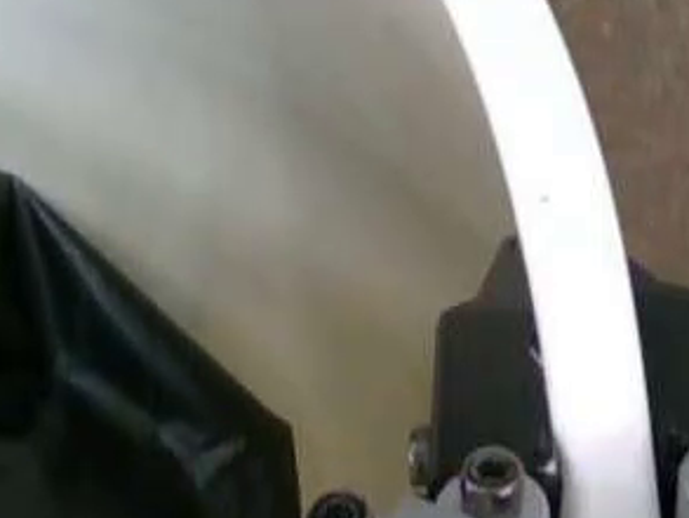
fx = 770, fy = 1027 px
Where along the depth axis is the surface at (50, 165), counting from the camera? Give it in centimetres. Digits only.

21.5

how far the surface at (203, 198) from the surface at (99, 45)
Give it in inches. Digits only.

1.5

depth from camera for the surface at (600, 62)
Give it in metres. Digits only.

0.431

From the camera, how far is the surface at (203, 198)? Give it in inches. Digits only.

8.4

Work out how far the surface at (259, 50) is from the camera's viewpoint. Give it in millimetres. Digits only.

179

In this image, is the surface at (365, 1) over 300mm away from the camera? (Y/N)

N

